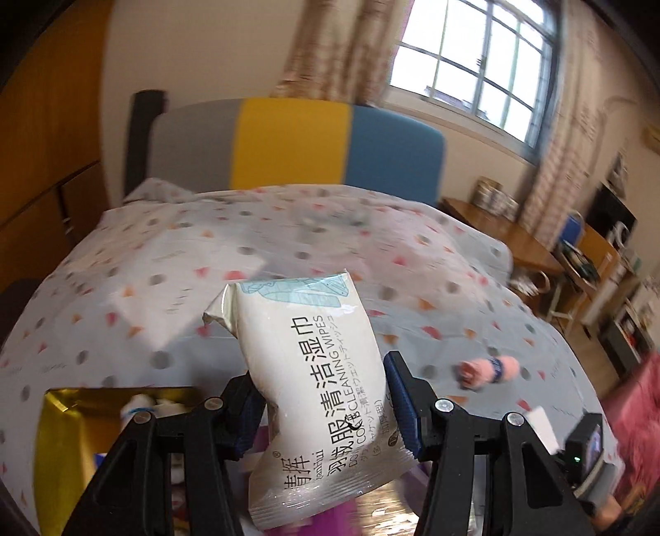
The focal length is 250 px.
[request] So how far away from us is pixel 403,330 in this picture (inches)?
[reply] 17.0 inches
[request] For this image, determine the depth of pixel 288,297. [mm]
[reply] 97 millimeters
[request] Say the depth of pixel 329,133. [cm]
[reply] 73.7 centimeters
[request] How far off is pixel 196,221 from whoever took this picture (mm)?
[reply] 538 millimeters
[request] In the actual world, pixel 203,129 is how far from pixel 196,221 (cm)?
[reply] 44.3 centimeters
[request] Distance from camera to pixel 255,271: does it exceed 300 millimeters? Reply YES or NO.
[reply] YES
